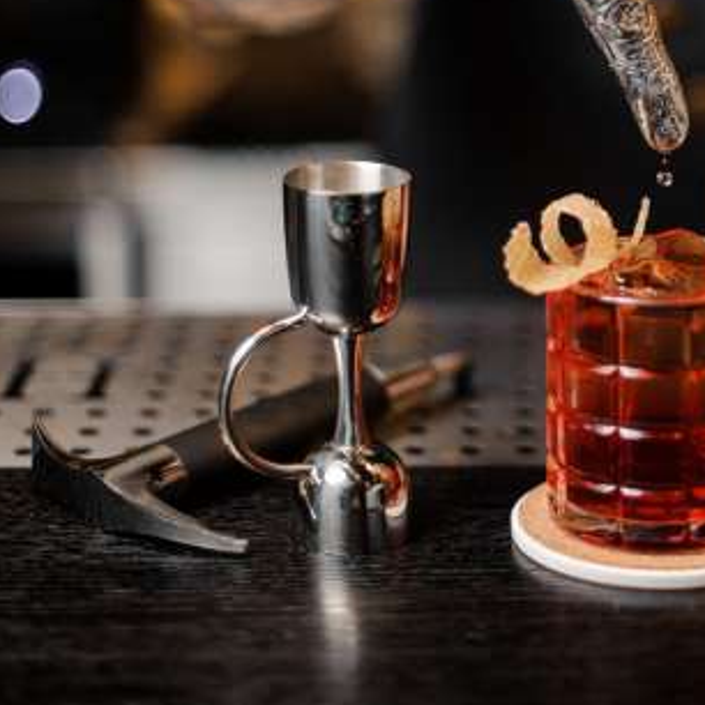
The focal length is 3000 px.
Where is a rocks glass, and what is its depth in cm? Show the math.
Location: (666, 395)
Opposite edges: (643, 547), (692, 233)
Apparent span = √((692 − 643)² + (547 − 233)²) = 318 px
Physical span ≈ 10.2 cm
Distance from the camera = focal length × physical span ÷ apparent span = 3000 × 10.2 ÷ 318 = 96.2 cm
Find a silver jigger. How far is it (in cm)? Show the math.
Location: (342, 309)
Opposite edges: (337, 549), (342, 162)
Apparent span = √((342 − 337)² + (549 − 162)²) = 387 px
Physical span ≈ 12.5 cm
Distance from the camera = focal length × physical span ÷ apparent span = 3000 × 12.5 ÷ 387 = 96.9 cm
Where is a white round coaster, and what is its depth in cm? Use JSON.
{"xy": [664, 565], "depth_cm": 94.9}
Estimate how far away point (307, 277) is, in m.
0.96
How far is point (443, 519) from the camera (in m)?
1.00
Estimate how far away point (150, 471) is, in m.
0.99
